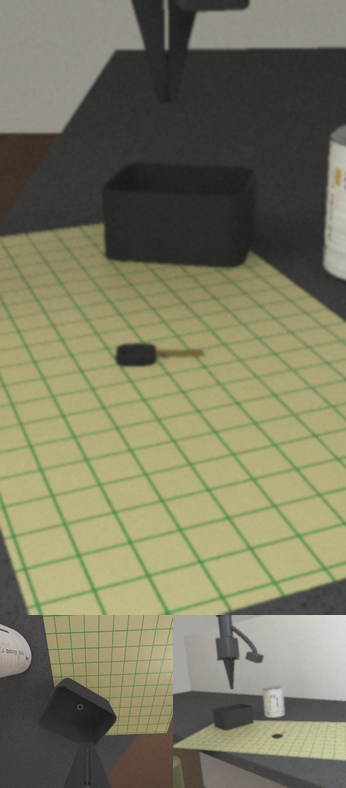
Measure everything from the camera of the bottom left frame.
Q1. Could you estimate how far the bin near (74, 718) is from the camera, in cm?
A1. That's 23.7 centimeters.

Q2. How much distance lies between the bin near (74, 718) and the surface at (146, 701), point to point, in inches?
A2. Approximately 6.5 inches.

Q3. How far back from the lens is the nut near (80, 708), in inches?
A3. Estimated at 8.8 inches.

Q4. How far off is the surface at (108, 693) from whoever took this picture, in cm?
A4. Its depth is about 21.7 centimeters.

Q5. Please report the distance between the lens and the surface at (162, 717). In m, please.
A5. The depth is 0.241 meters.

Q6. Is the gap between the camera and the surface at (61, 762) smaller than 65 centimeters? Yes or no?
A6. Yes.

